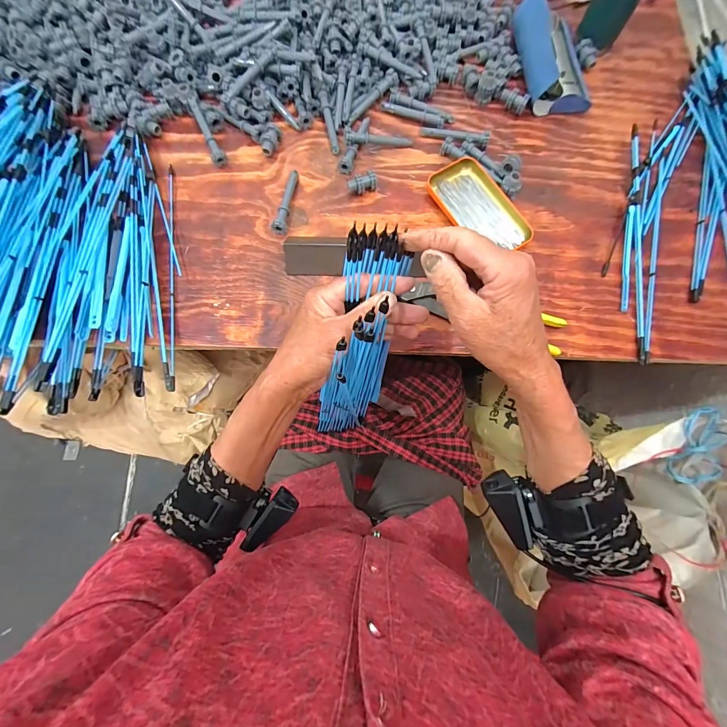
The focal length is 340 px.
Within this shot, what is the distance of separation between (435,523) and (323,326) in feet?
1.323

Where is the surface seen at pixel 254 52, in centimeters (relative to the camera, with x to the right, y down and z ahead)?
(-15.5, -44.2, 48.9)

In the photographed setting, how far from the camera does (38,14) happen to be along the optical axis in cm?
49.9

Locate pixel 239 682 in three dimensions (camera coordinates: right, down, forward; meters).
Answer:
(-0.065, 0.167, 0.181)

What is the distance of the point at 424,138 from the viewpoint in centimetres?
49.3

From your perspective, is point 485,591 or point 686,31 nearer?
point 686,31

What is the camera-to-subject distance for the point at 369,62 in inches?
19.57

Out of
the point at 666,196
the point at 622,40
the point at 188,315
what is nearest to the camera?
the point at 188,315

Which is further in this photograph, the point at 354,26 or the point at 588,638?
the point at 354,26

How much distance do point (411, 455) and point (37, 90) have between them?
698 millimetres

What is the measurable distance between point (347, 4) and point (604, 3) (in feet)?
1.214

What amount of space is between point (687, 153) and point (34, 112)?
0.864 meters

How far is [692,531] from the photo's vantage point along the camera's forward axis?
0.492 metres

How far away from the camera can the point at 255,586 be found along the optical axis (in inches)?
10.31

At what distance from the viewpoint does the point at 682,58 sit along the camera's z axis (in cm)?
54.4

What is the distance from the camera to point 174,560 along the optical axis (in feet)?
0.909

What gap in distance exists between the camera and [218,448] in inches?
12.73

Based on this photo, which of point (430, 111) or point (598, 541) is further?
point (430, 111)

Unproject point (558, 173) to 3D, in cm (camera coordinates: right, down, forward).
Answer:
(27.6, -26.9, 48.7)

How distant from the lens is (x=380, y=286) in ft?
0.981

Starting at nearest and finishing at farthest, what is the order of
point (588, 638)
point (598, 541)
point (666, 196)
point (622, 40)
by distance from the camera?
point (588, 638)
point (598, 541)
point (666, 196)
point (622, 40)

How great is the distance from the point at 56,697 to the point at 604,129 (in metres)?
0.786

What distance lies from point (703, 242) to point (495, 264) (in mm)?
438
